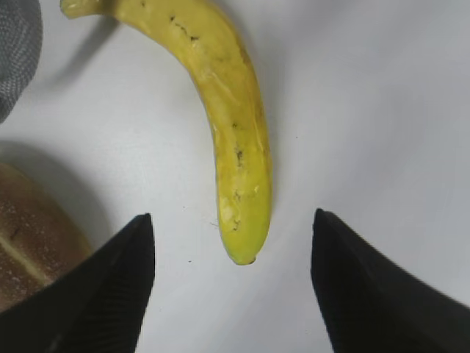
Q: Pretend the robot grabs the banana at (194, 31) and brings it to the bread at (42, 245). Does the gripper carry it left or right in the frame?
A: Left.
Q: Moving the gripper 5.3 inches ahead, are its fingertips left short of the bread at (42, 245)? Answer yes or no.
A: No.
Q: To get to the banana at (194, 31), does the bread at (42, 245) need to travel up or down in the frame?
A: Up.
